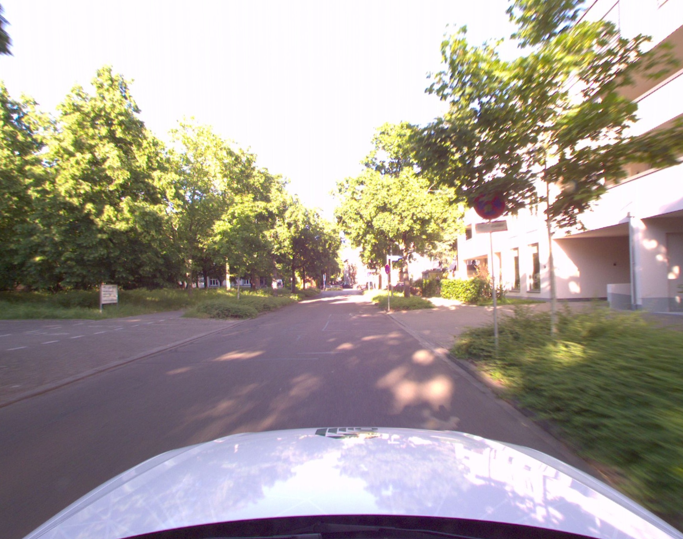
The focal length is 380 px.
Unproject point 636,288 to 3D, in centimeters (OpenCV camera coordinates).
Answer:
(1164, 76, 1509)

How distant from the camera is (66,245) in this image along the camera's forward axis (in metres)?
17.5

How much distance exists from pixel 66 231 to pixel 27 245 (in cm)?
274

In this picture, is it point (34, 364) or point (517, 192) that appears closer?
point (517, 192)

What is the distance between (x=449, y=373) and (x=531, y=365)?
1650 mm

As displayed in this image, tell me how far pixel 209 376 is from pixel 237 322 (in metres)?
11.0

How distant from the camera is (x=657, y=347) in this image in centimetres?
401

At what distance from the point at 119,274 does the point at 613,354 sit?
20.1 meters

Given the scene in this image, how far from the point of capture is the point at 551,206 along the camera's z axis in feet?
22.1

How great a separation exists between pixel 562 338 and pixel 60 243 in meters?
20.8

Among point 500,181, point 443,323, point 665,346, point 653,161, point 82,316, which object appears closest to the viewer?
point 665,346

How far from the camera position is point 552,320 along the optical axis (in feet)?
22.4

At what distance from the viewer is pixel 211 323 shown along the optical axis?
16.3 m

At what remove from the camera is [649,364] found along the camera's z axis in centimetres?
377

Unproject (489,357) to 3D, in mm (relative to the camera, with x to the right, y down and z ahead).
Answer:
(2580, 1524, 6618)

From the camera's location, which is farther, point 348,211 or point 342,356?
point 348,211

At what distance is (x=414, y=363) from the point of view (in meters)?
7.29

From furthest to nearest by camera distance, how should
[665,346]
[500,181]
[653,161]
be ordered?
[653,161], [500,181], [665,346]

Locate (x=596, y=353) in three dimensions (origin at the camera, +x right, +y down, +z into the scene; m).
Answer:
(2.95, 0.97, 4.40)

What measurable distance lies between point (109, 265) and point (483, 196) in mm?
18007

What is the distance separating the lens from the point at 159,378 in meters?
6.62

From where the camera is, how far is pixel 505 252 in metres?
28.2

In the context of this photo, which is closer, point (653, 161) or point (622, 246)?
point (653, 161)
